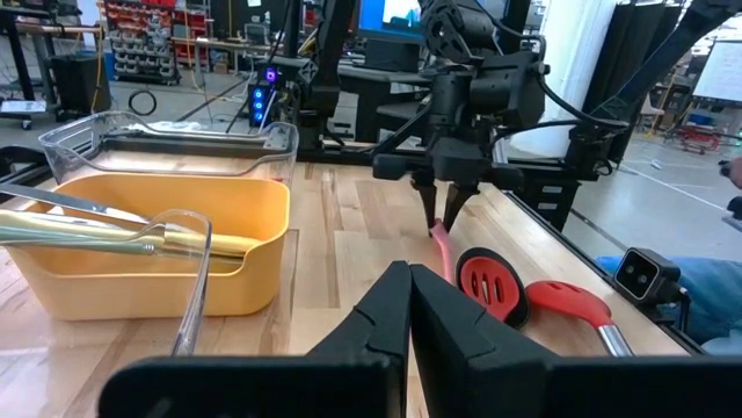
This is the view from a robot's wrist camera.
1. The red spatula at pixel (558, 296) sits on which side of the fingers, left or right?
Right.
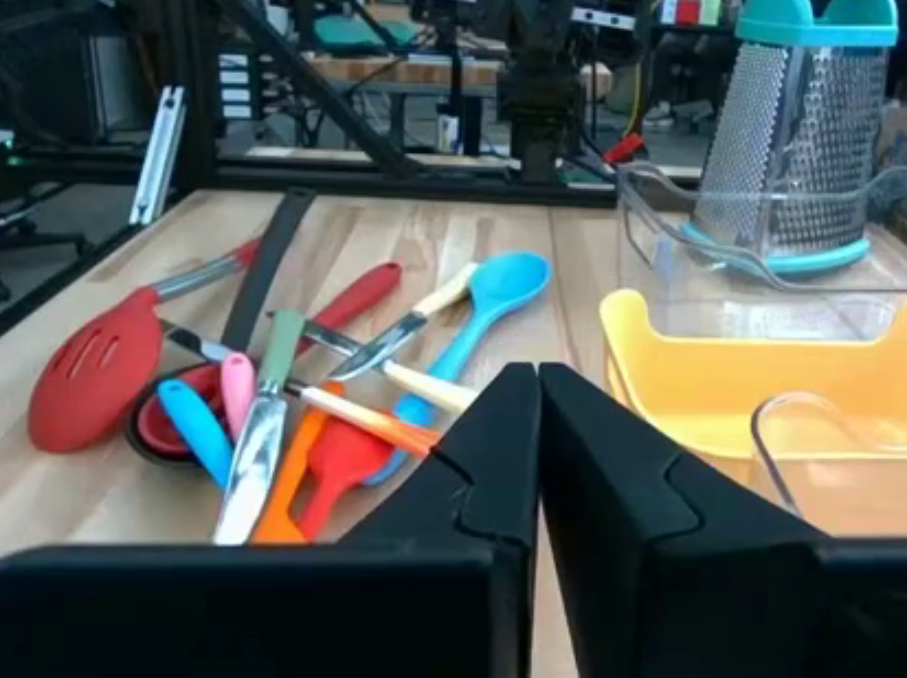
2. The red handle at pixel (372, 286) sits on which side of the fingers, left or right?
Left.
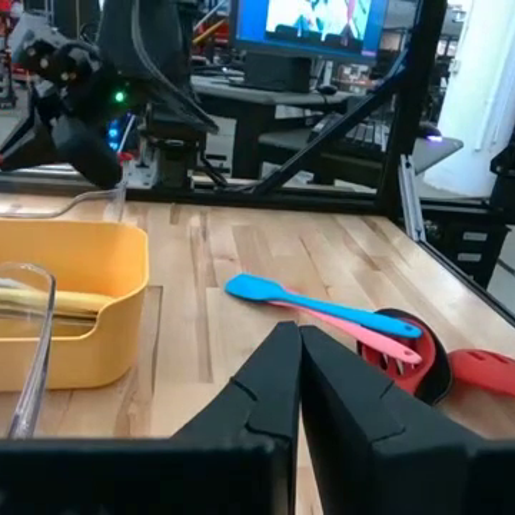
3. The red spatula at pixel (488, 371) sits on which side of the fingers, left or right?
Right.
